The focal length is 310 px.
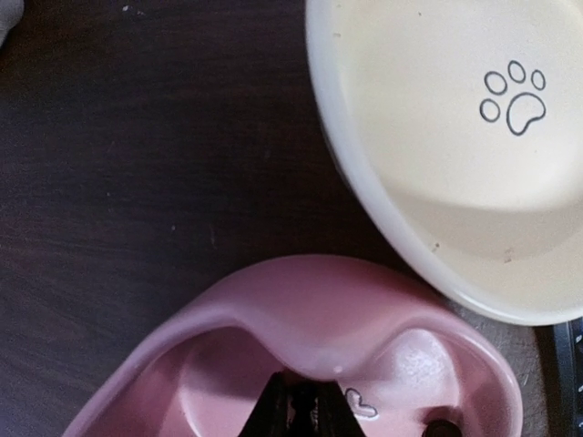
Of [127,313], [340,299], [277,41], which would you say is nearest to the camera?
[340,299]

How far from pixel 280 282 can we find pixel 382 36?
0.238 feet

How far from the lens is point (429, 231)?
0.082 metres

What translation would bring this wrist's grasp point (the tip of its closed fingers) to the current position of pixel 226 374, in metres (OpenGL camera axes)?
(-0.027, 0.001, -0.004)

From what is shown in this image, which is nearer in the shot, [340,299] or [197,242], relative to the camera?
[340,299]

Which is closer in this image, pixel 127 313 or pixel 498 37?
pixel 498 37

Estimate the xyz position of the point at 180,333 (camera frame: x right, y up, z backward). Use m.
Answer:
(-0.026, -0.023, -0.061)

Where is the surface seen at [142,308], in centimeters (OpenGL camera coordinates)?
(-6.1, -3.1, -10.6)

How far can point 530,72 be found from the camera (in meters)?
0.071

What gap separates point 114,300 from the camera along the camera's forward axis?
4.20 inches

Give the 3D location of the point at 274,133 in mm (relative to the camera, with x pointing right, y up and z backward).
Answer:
(-8, 29, -91)

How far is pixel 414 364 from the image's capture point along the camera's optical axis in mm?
91

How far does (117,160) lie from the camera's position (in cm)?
9.7

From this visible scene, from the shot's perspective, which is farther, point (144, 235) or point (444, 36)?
point (144, 235)

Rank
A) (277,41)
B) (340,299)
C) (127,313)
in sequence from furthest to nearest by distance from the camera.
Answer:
(127,313) > (277,41) > (340,299)

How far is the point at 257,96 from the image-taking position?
9.0cm

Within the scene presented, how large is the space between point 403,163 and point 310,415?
81 mm

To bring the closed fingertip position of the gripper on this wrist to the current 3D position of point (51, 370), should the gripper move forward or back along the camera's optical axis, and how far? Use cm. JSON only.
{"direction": "forward", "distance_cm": 2.8}

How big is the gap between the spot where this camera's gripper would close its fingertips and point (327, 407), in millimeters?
24

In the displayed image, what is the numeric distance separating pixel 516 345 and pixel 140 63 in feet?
0.592

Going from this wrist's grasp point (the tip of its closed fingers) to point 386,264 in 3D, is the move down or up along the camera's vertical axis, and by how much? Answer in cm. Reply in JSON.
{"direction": "up", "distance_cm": 4.1}

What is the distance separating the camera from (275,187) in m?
0.094

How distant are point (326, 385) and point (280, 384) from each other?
1.4 centimetres

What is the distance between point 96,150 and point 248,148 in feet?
0.203

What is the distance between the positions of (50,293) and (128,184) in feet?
0.246

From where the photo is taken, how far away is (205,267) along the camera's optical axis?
0.330 feet

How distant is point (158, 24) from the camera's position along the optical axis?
0.285 ft
